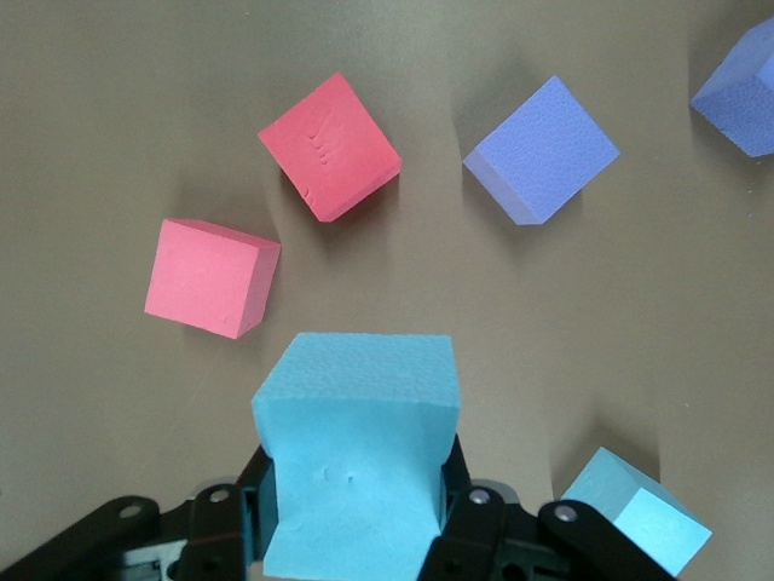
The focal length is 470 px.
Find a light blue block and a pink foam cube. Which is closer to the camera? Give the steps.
Light blue block: at (356, 412), depth ≈ 13.7 cm
Pink foam cube: at (329, 145), depth ≈ 27.0 cm
Compare the depths: 13.7 < 27.0
Answer: light blue block
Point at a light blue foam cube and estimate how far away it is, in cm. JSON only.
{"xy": [633, 501], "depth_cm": 30.4}
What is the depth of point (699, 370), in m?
0.35
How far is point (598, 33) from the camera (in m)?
0.32
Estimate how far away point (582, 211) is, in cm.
33.4
